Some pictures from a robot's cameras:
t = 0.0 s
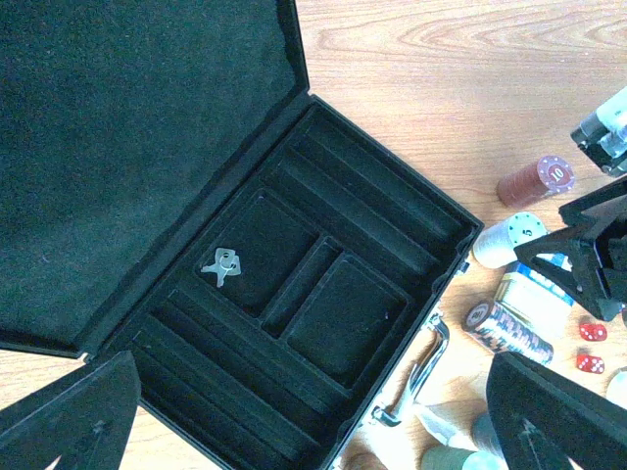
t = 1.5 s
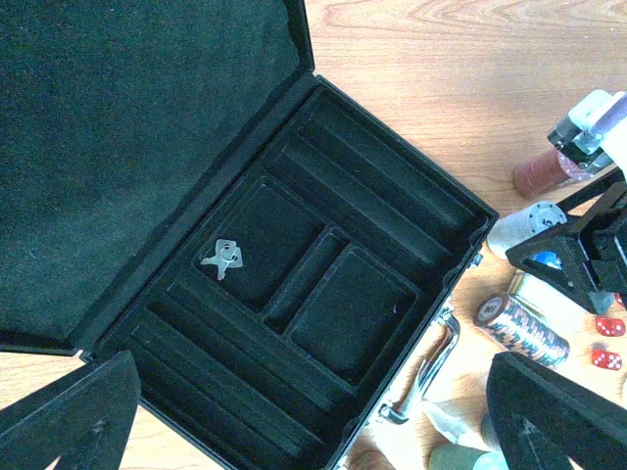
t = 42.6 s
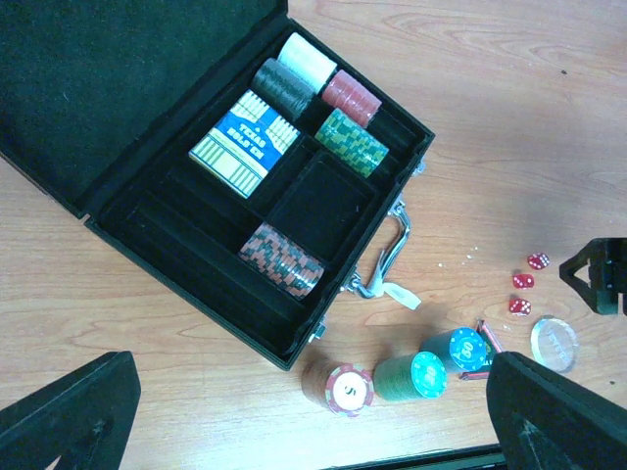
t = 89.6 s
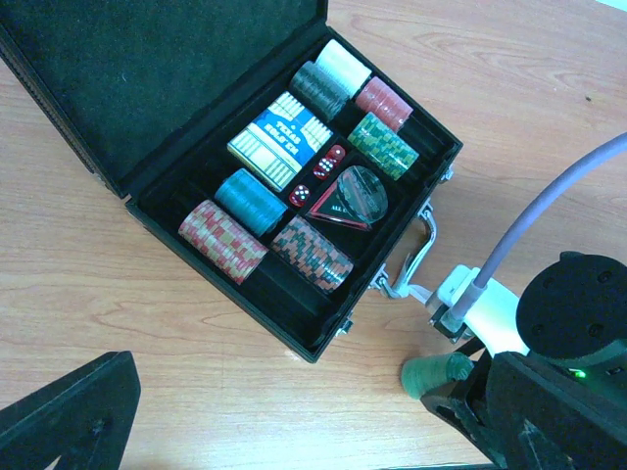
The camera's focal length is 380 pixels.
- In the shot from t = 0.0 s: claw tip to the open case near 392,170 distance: 297 millimetres
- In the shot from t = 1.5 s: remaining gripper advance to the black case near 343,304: 204 millimetres
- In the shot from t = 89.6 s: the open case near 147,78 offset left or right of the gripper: Left: 119 millimetres
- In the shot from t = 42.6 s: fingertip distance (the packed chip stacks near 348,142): 309 millimetres
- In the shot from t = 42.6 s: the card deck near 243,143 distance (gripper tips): 294 millimetres
